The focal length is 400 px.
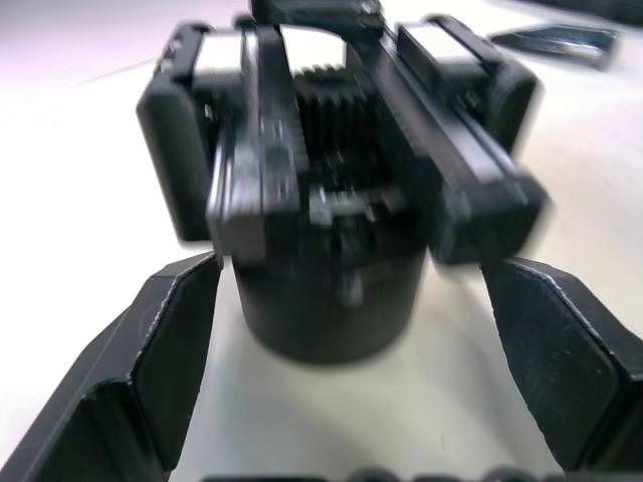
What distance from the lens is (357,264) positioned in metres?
0.072

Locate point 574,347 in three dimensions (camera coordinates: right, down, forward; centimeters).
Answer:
(4.2, 1.8, 6.5)

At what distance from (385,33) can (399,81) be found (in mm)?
18

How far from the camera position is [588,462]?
6.4 centimetres

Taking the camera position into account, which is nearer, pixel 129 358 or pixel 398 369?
pixel 129 358

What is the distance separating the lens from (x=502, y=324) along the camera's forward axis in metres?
0.088

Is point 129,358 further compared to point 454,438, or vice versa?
point 454,438

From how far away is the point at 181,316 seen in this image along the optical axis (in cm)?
7.5

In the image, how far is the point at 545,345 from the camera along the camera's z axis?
73mm

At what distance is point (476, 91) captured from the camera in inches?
2.67

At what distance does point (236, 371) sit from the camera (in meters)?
0.098

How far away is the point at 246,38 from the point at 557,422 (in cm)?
9.3

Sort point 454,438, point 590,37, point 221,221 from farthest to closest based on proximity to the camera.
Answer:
point 590,37 → point 454,438 → point 221,221

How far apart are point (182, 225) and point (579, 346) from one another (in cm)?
7.0

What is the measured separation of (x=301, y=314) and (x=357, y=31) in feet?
0.197

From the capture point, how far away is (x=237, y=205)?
0.179 ft

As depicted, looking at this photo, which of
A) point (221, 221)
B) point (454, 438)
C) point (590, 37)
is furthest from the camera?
point (590, 37)

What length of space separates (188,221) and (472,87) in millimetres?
54

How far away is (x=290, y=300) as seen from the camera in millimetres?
80

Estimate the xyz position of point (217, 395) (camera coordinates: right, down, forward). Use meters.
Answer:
(-0.025, 0.037, 0.093)

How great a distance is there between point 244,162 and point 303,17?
1.62 inches

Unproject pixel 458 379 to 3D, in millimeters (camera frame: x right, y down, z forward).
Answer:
(33, 33, 94)

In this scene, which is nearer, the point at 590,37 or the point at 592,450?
the point at 592,450
